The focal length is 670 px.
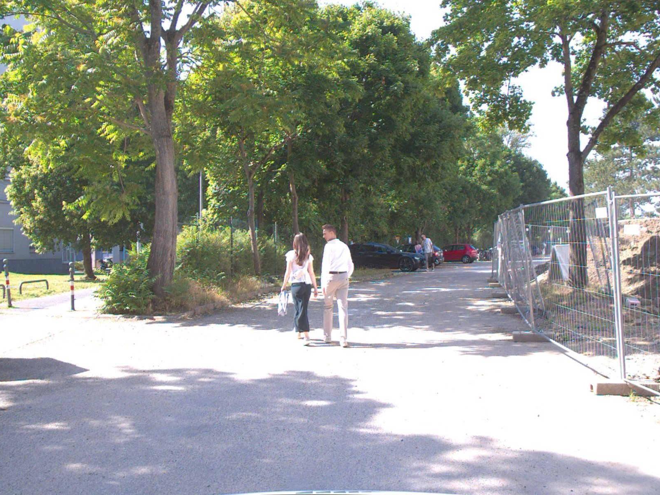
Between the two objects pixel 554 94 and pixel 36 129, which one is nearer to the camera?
pixel 36 129

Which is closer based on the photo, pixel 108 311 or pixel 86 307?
pixel 108 311

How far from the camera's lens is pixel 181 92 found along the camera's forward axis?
16562 millimetres

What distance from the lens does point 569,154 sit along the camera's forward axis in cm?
1482

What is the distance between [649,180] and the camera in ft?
225

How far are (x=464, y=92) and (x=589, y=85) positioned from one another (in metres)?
5.05

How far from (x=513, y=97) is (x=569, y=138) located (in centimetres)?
364

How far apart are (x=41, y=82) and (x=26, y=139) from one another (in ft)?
4.28

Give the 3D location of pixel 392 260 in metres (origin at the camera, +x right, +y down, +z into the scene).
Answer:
(3.29, 0.66, 35.55)

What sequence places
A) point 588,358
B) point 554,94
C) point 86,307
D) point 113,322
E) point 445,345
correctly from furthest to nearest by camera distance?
point 554,94 → point 86,307 → point 113,322 → point 445,345 → point 588,358

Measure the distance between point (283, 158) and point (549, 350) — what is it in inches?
762

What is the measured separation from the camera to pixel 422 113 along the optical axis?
90.8 ft

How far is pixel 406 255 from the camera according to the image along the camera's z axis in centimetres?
3529

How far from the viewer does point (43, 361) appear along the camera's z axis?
889 cm

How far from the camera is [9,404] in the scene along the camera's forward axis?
21.0ft

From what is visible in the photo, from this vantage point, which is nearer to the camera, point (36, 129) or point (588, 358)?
point (588, 358)

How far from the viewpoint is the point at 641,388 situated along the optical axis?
6.69 meters

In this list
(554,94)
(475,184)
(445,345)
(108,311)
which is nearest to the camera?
(445,345)

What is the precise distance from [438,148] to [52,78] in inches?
669

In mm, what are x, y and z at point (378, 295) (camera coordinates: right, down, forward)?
(1346, 1262, 18465)

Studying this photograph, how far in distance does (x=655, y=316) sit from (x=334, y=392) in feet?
25.5

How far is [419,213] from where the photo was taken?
50949 millimetres

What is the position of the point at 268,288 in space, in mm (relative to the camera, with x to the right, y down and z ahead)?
(-1813, 1171, 19603)
